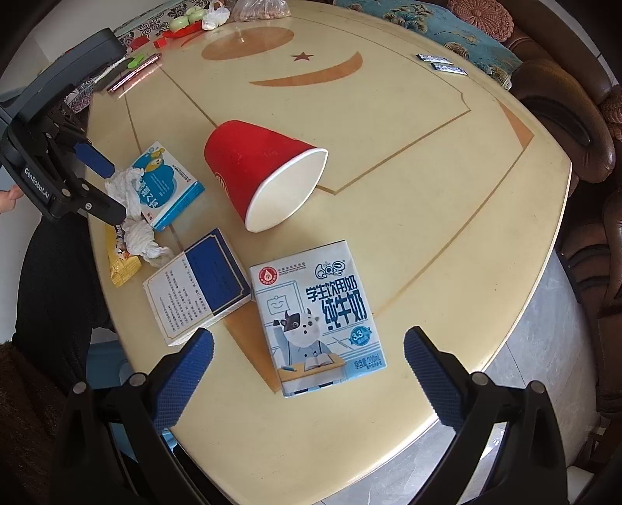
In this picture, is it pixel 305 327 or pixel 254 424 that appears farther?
pixel 254 424

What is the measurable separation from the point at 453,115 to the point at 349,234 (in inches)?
9.81

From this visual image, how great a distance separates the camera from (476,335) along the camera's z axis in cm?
16.7

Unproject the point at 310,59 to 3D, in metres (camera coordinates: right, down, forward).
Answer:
(0.004, -0.325, 0.280)

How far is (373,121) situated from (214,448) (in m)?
0.37

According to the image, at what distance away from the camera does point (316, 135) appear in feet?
0.75

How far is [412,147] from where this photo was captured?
22.1 cm

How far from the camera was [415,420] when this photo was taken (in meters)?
0.15

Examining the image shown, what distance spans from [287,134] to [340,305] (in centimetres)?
19.0

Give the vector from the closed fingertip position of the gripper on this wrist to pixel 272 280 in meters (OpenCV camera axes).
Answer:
(-0.022, -0.026, 0.013)

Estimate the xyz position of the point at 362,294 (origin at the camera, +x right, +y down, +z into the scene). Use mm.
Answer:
(33, 20, 142)

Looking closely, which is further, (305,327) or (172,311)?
(172,311)

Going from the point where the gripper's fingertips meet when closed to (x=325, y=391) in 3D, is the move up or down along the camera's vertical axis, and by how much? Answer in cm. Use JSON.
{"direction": "down", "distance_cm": 6.2}

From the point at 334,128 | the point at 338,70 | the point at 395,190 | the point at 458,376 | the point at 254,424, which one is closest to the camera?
the point at 458,376

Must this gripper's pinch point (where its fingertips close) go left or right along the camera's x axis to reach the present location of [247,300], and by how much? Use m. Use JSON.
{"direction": "left", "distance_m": 0.046}

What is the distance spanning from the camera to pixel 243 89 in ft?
0.85

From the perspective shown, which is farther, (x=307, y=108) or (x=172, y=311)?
(x=307, y=108)

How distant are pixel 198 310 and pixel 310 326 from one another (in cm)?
8.7

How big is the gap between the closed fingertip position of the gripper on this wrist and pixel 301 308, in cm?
1.4

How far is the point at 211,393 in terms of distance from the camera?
6.49 inches

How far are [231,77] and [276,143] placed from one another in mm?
246

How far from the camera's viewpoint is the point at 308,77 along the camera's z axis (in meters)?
0.26

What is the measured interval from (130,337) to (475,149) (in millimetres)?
444

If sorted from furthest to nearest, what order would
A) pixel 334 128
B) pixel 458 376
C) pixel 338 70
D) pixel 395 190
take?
pixel 338 70 → pixel 334 128 → pixel 395 190 → pixel 458 376

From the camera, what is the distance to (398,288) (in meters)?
0.18

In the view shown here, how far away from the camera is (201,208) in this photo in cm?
20.9

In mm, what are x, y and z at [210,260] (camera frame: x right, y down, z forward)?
(-73, -2, 171)
